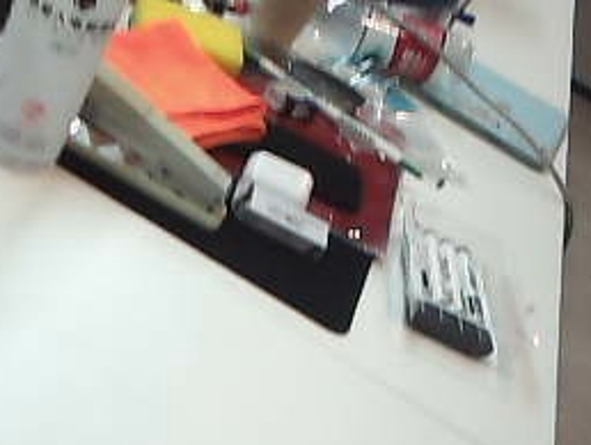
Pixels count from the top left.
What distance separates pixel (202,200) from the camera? Pixel (202,200) sits about 0.74 m away.
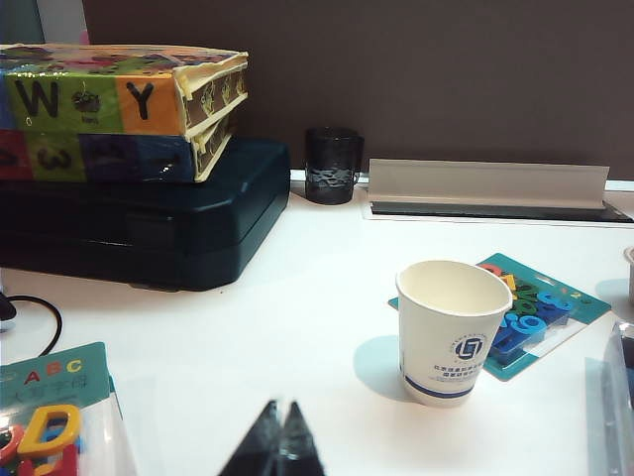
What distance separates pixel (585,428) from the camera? Pixel (585,428) sits about 0.31 m away.
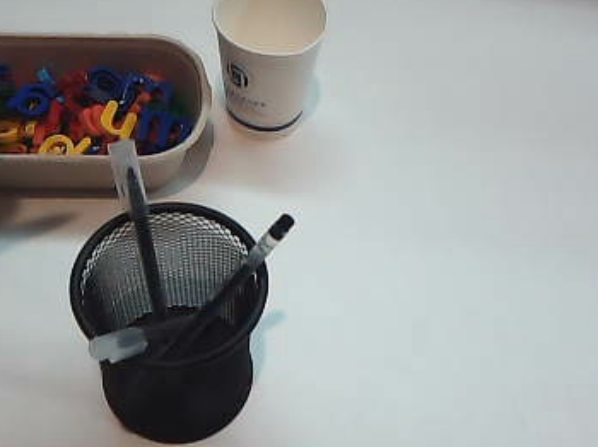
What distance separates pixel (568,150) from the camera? Pixel (568,150) sits about 0.56 m away.
